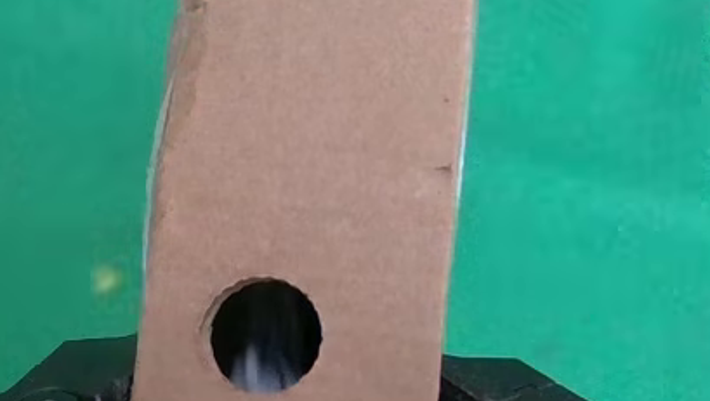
Depth reading at the surface at (x=657, y=162) in m?
approx. 0.540 meters

how far away is the surface at (x=606, y=155) from the surface at (x=514, y=205)
Answer in m.
approx. 0.076 meters

distance the surface at (x=509, y=51) and the surface at (x=65, y=165)
Answer in m.
approx. 0.297 meters

Check if the surface at (x=65, y=165) is closer to camera than the surface at (x=658, y=203).
yes

Looking at this photo, is the surface at (x=118, y=240) or the surface at (x=509, y=51) farther from where the picture was taken?
the surface at (x=509, y=51)

Estimate how far from the lens the surface at (x=606, y=155) is. Answer in m.
approx. 0.532 meters

